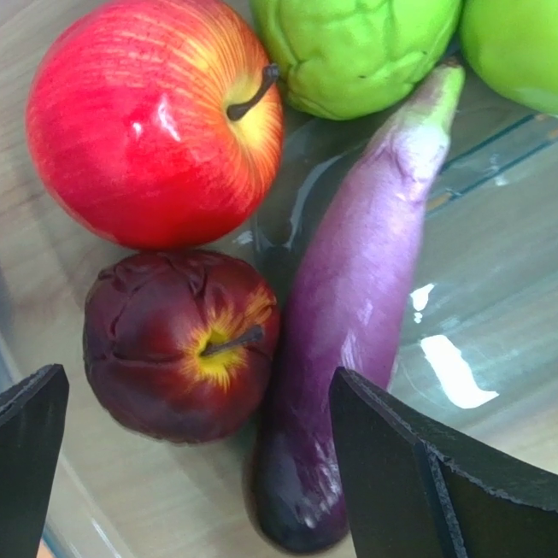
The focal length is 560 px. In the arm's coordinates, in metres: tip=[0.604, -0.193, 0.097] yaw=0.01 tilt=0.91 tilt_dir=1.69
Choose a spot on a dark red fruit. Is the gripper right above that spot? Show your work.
Dark red fruit: at (180, 346)
Spot straight below the gripper: (201, 381)
Error right in the picture ≈ -0.006 m
Error up in the picture ≈ 0.010 m
Picture right, in the arm's axes = (cos(yaw), sin(yaw)) = (cos(0.01), sin(0.01)) = (1.000, 0.010)
Picture up, in the arm's axes = (-sin(yaw), cos(yaw)) = (-0.010, 1.000)
Move = error right × picture right + error up × picture up = -0.006 × (1.000, 0.010) + 0.010 × (-0.010, 1.000) = (-0.006, 0.010) m
Goal = tip + move = (0.604, -0.193) + (-0.006, 0.010) = (0.598, -0.183) m
Length of the move = √((-0.006)² + 0.010²) = 0.012 m
Lined up (within 0.02 m)? 0.012 < 0.02, so yes
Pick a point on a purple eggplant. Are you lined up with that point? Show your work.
Purple eggplant: at (347, 320)
Spot straight below the gripper: (201, 381)
Error right in the picture ≈ 0.041 m
Error up in the picture ≈ 0.018 m
Picture right, in the arm's axes = (cos(yaw), sin(yaw)) = (cos(0.01), sin(0.01)) = (1.000, 0.010)
Picture up, in the arm's axes = (-sin(yaw), cos(yaw)) = (-0.010, 1.000)
Move = error right × picture right + error up × picture up = 0.041 × (1.000, 0.010) + 0.018 × (-0.010, 1.000) = (0.041, 0.018) m
Goal = tip + move = (0.604, -0.193) + (0.041, 0.018) = (0.645, -0.175) m
Length of the move = √(0.041² + 0.018²) = 0.045 m
Lined up (within 0.02 m)? 0.045 ≥ 0.02, so no
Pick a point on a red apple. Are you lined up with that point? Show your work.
Red apple: at (155, 122)
Spot straight below the gripper: (201, 381)
Error right in the picture ≈ -0.012 m
Error up in the picture ≈ 0.070 m
Picture right, in the arm's axes = (cos(yaw), sin(yaw)) = (cos(0.01), sin(0.01)) = (1.000, 0.010)
Picture up, in the arm's axes = (-sin(yaw), cos(yaw)) = (-0.010, 1.000)
Move = error right × picture right + error up × picture up = -0.012 × (1.000, 0.010) + 0.070 × (-0.010, 1.000) = (-0.013, 0.070) m
Goal = tip + move = (0.604, -0.193) + (-0.013, 0.070) = (0.591, -0.123) m
Length of the move = √((-0.013)² + 0.070²) = 0.071 m
Lined up (within 0.02 m)? 0.071 ≥ 0.02, so no
